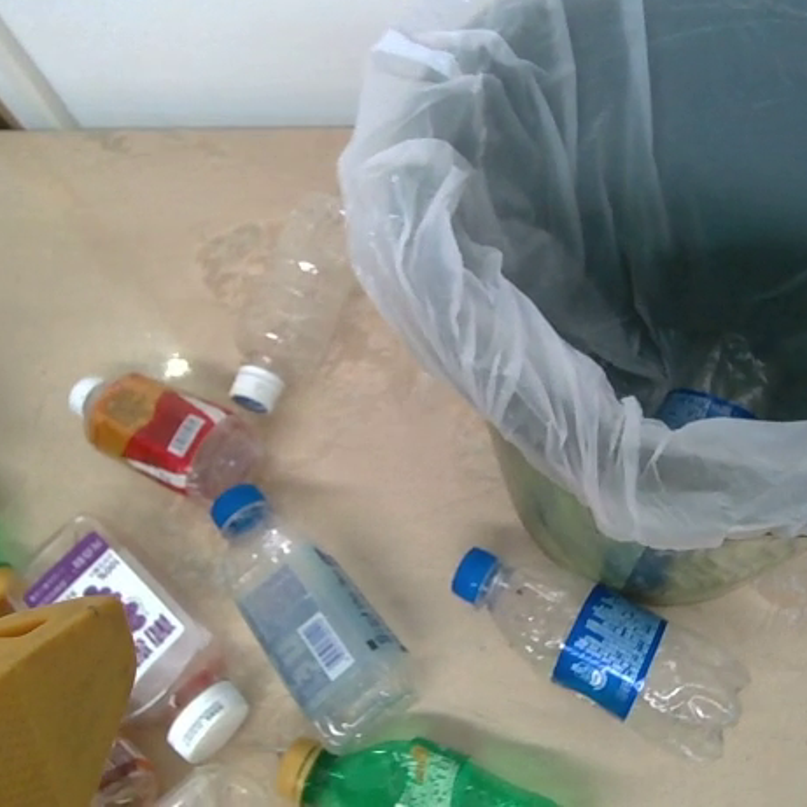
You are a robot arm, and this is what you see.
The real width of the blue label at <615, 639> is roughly 4.0 centimetres.
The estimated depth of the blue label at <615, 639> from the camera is 34.1 centimetres.
